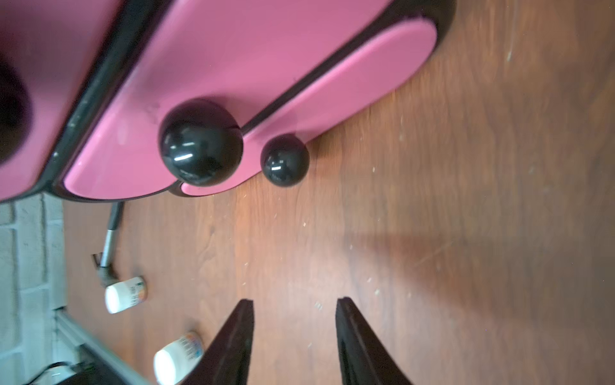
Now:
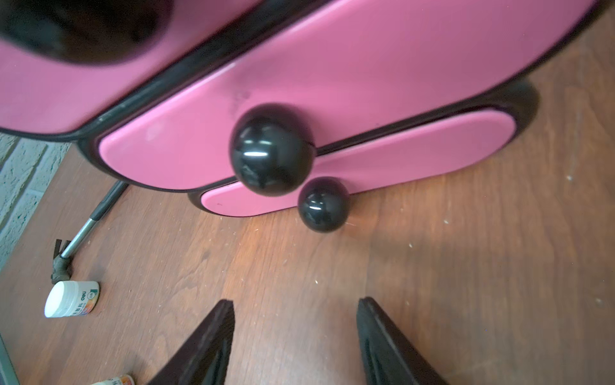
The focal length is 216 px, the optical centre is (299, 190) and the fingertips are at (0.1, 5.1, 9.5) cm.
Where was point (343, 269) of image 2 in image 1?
[323, 207]
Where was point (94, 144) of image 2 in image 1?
[60, 186]
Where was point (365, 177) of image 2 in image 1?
[316, 123]
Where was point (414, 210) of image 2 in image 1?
[371, 136]
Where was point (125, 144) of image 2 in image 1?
[84, 177]
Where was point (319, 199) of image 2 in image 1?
[278, 159]
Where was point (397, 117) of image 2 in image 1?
[312, 65]
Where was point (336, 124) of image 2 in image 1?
[257, 93]
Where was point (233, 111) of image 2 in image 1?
[154, 121]
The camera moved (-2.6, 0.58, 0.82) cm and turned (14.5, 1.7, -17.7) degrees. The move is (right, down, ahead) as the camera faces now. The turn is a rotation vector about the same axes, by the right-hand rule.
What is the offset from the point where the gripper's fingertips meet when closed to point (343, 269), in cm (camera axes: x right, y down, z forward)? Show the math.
Match in image 1: (323, 207)
Lens distortion: small
With the camera's turn undone = (323, 207) rotated by (-14.5, -1.7, 17.7) degrees = (302, 269)
Shift in x = 302 − 343 = -41 px
Pixels from centre = 302 − 299 = 3 px
Depth = (focal length × move right − pixels from centre × move ahead) ÷ shift = (216 × (-2.6) − 3 × 0.82) ÷ (-41) = (-561.6 − 2.46) ÷ (-41) = -564.06 ÷ (-41) = 13.8 cm
Right of the camera ≈ 2.8 cm
Down from the camera ≈ 4.7 cm
From the fingertips = (right, down, depth) − fingertips = (2.8, 4.7, 13.8) − (0.1, 5.1, 9.5) = (2.7, -0.4, 4.3) cm
If I closed now, would that point be between the fingertips? no
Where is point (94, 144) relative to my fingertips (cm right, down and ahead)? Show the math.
Match in image 1: (60, 186)
Lens distortion: small
With the camera's turn undone = (60, 186) rotated by (-14.5, -1.7, 17.7) degrees = (54, 165)
Shift in x = 54 − 94 = -40 px
Pixels from centre = 54 − 299 = -245 px
Depth = (focal length × move right − pixels from centre × move ahead) ÷ shift = (216 × (-2.6) − (-245) × 0.82) ÷ (-40) = (-561.6 − (-200.9)) ÷ (-40) = -360.7 ÷ (-40) = 9.0 cm
Right of the camera = (x − centre x) × depth ÷ focal length = (94 − 299) × 9.0 ÷ 216 = -8.5 cm
Down from the camera = (y − centre y) × depth ÷ focal length = (144 − 190) × 9.0 ÷ 216 = -1.9 cm
From the fingertips = (right, down, depth) − fingertips = (-8.5, -1.9, 9.0) − (0.1, 5.1, 9.5) = (-8.6, -7.0, -0.5) cm
If I closed now, would that point be between the fingertips? no
